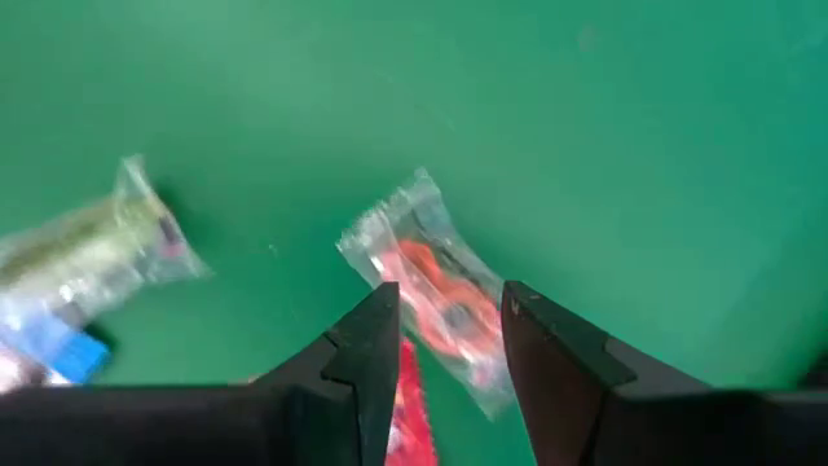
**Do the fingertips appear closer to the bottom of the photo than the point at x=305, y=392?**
No.

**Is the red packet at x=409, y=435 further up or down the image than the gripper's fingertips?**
In the image, the red packet at x=409, y=435 appears further down.

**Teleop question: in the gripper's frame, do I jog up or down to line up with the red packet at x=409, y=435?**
The gripper should go down.

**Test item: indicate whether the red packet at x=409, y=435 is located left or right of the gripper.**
My answer: left.

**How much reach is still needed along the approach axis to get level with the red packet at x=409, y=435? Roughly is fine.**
Approximately 1 centimeter.

